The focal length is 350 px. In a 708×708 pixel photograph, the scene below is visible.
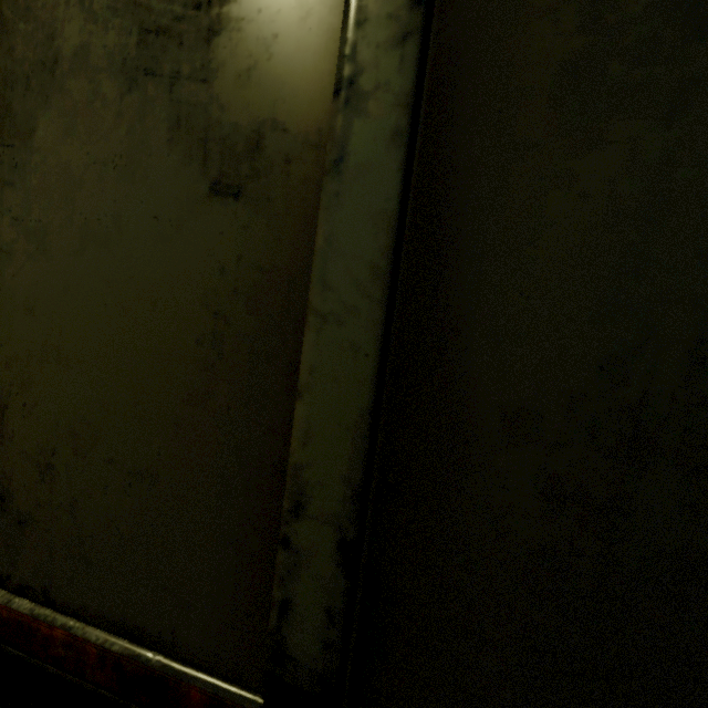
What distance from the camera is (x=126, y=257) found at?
79 cm

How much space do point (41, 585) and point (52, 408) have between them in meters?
0.44

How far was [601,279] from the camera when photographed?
0.56 m

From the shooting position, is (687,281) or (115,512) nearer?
(687,281)

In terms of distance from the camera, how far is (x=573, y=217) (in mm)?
573

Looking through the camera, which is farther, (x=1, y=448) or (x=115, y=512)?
(x=1, y=448)

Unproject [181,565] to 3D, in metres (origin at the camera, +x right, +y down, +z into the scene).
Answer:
(-0.37, 0.46, 0.76)

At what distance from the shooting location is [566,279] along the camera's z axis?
0.58m

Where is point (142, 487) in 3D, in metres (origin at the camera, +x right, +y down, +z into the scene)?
(-0.47, 0.30, 0.79)

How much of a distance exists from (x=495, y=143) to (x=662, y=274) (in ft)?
1.11

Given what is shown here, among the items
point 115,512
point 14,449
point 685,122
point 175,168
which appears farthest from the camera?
point 14,449

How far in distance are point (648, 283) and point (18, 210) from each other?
4.40 feet

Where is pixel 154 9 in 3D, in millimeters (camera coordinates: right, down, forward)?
(-432, -746, 766)

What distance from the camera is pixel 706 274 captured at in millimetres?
530

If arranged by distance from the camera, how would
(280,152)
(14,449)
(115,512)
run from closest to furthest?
1. (280,152)
2. (115,512)
3. (14,449)

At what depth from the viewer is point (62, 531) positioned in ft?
2.77

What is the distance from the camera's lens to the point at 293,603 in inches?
24.1

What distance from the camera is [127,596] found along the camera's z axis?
80cm

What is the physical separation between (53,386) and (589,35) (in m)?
1.27

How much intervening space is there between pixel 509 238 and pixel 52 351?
1.03m

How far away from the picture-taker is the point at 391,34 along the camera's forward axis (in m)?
0.56

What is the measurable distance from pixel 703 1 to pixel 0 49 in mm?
1459

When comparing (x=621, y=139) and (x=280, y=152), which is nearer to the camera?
(x=621, y=139)
